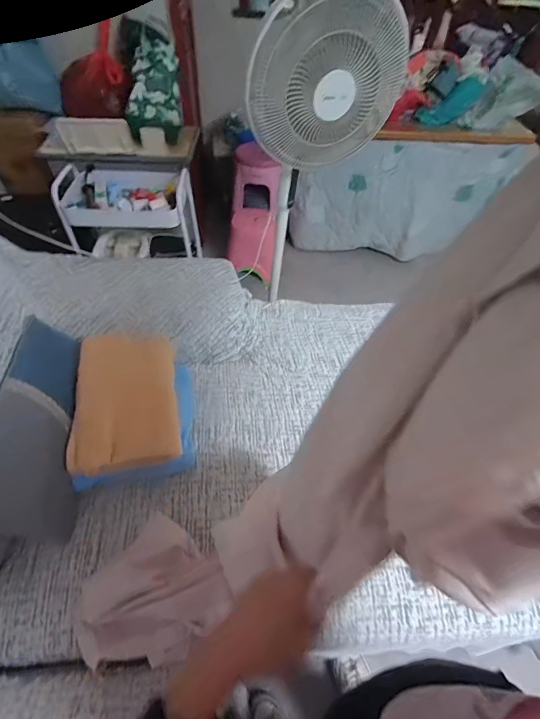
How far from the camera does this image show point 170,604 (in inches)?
31.57

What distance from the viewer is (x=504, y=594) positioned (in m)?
0.319

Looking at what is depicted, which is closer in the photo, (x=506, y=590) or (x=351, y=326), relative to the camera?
(x=506, y=590)

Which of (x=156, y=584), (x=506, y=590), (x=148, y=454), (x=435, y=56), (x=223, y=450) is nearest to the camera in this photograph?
(x=506, y=590)

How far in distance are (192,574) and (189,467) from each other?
26.0 cm

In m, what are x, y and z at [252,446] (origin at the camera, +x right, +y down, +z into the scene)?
(-0.051, 0.248, 1.055)

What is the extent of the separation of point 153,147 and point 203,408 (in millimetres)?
1122

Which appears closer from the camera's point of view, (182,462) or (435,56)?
(182,462)

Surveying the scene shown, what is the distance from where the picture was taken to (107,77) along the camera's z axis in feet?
4.824

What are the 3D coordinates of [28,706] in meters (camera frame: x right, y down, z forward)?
(-0.479, 0.689, 0.738)

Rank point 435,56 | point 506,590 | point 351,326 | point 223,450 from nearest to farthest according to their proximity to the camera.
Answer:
point 506,590
point 223,450
point 351,326
point 435,56

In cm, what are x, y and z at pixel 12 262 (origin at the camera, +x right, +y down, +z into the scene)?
(-82.8, -31.3, 119.6)

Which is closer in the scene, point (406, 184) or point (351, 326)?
point (351, 326)

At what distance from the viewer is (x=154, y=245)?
4.995 ft

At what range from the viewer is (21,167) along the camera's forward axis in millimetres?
1648

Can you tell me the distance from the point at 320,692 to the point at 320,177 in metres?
2.300

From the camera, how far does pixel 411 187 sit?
7.010 feet

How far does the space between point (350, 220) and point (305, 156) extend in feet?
4.355

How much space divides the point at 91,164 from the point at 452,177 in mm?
1934

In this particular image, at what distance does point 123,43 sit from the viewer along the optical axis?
1507 millimetres

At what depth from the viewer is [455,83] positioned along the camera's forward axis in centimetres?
192.0

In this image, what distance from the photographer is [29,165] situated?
1644 mm

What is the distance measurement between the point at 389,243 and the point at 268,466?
1.908m
